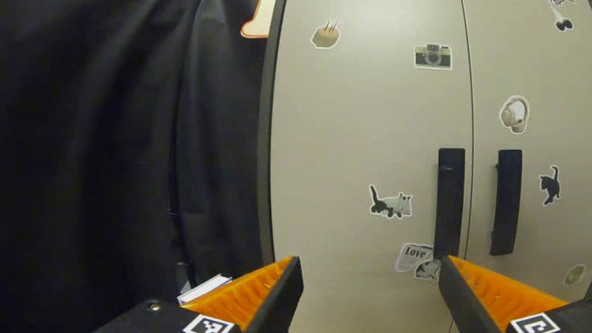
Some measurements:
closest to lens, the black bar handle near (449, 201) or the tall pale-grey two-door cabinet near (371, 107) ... black bar handle
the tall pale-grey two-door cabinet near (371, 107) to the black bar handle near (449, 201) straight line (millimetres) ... 148
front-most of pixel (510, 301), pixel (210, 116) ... pixel (510, 301)
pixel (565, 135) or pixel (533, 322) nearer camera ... pixel (533, 322)
